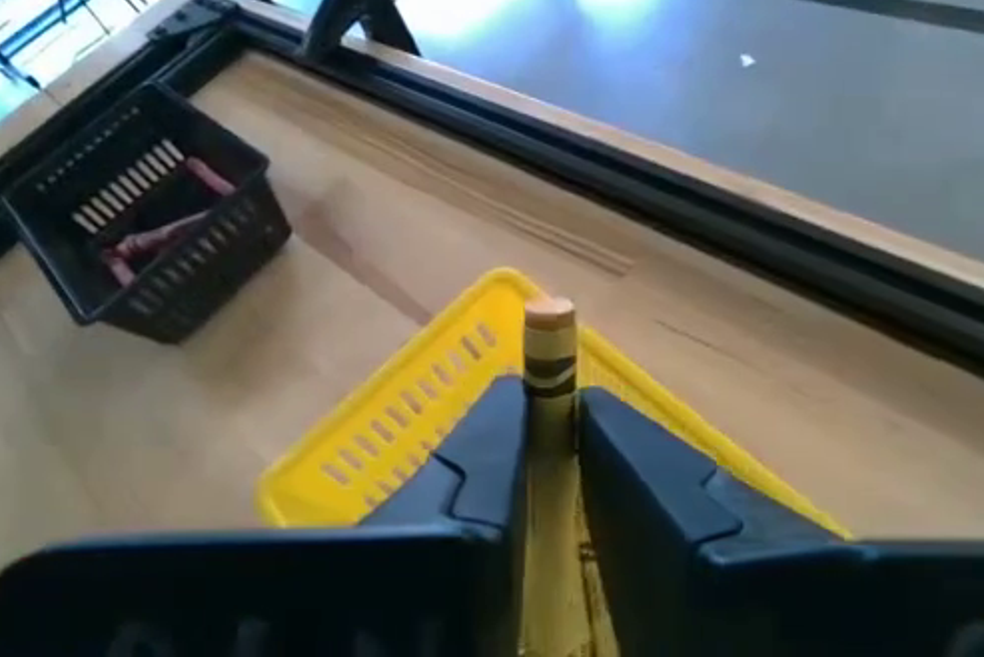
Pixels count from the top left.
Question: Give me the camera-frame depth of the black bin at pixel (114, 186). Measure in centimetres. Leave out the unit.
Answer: 40.1

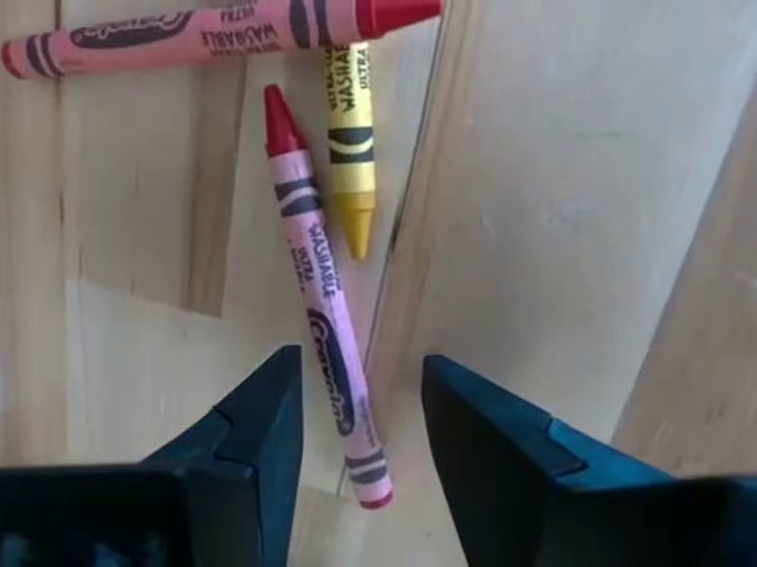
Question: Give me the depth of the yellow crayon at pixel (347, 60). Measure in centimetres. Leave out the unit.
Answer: 8.3

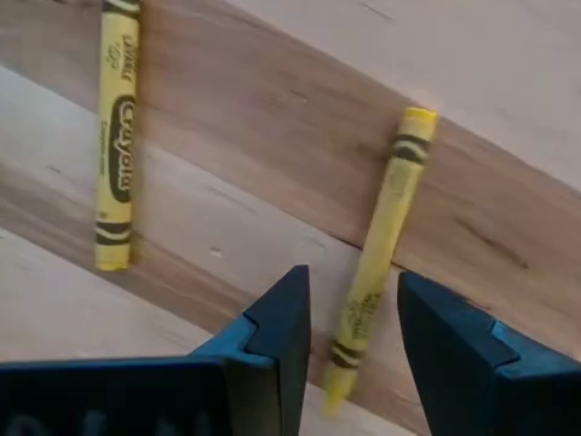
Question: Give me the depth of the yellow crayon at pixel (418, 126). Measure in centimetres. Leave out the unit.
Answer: 10.4

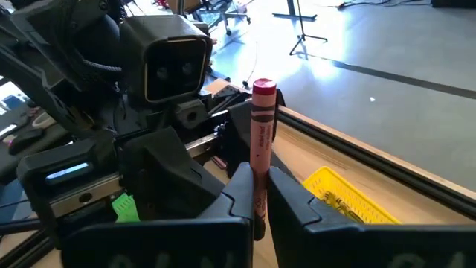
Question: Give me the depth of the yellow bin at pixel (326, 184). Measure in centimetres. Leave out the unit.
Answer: 41.3

